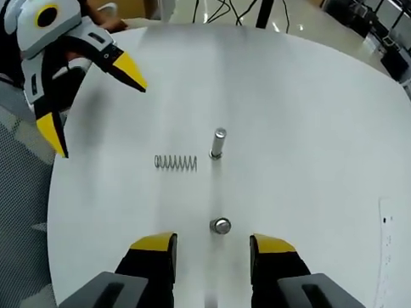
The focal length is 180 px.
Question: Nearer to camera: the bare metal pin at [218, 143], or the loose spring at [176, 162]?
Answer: the bare metal pin

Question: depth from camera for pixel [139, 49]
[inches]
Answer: 12.5 inches

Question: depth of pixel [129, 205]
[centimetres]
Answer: 20.2 centimetres

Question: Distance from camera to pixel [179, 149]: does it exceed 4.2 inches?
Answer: yes

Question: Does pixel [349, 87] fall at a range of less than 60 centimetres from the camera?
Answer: yes

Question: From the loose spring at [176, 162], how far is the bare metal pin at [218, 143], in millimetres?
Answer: 64 millimetres

